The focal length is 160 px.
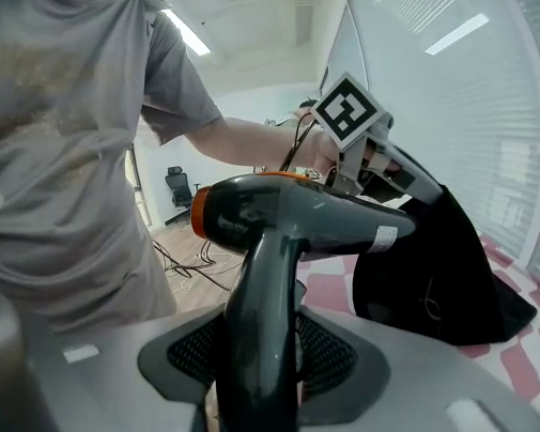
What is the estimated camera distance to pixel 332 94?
0.15m

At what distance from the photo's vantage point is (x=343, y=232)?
11.4cm

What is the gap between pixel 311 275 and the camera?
271mm

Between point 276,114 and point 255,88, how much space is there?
29.54 inches

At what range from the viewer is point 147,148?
2791 mm

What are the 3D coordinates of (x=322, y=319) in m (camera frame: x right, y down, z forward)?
(0.029, 0.057, 0.077)

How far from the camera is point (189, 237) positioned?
240.6 cm

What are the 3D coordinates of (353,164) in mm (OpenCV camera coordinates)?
(95, -61, 171)

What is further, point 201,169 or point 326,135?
point 201,169

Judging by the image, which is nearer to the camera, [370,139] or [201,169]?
[370,139]

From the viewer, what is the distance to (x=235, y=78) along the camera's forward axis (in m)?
2.82

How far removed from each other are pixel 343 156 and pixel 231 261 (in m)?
1.68

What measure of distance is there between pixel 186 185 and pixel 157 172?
69.6 centimetres

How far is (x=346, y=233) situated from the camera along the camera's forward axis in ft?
0.38

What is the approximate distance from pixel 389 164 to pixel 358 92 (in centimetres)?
8.5

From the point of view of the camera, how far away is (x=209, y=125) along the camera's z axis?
10.40 inches

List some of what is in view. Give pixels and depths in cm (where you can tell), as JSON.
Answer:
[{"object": "handle", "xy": [264, 311], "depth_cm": 8.1}, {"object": "bag", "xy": [430, 268]}]

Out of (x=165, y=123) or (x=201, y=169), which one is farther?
(x=201, y=169)
